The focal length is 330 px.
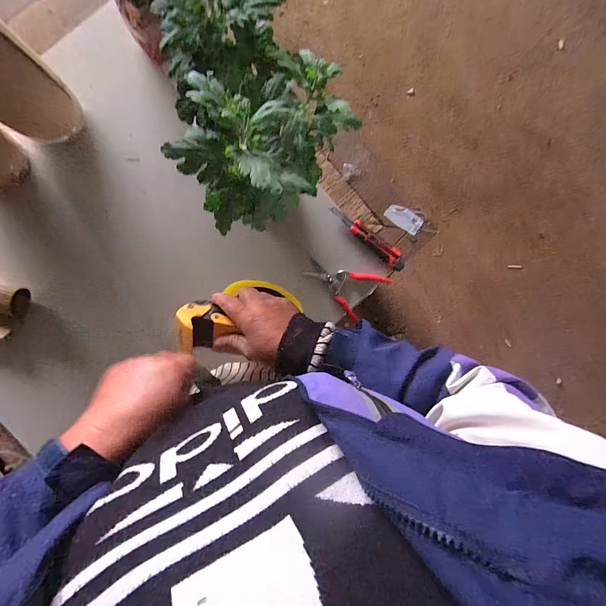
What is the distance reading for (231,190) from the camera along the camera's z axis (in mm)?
408

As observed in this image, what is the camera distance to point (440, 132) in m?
1.427

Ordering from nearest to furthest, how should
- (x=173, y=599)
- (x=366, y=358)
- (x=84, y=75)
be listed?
(x=173, y=599) < (x=366, y=358) < (x=84, y=75)

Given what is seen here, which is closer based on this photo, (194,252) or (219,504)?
(219,504)

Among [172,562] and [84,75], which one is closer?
[172,562]

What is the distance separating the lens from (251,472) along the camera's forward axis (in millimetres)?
212

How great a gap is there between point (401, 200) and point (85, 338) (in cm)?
137.8

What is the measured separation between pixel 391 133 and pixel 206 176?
1.363m

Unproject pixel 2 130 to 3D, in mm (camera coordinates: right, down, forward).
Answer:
(-552, -318, 599)

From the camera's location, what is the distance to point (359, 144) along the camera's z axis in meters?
1.504

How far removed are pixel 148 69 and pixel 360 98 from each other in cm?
103.3

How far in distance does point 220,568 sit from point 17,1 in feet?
3.539

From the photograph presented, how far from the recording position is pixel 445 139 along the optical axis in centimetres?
142.1

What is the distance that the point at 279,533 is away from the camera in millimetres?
176

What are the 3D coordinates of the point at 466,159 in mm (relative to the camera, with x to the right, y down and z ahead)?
(703, -615, 1400)

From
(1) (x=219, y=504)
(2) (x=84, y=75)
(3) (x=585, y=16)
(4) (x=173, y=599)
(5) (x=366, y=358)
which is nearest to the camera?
(4) (x=173, y=599)

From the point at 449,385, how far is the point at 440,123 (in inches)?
57.48

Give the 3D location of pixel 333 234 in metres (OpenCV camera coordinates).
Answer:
(0.064, -0.143, 0.678)

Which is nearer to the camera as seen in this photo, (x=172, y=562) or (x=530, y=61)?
(x=172, y=562)

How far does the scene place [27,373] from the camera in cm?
65.7

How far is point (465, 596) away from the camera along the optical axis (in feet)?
0.431

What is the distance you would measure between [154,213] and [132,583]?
66.5 cm

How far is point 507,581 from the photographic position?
5.10 inches
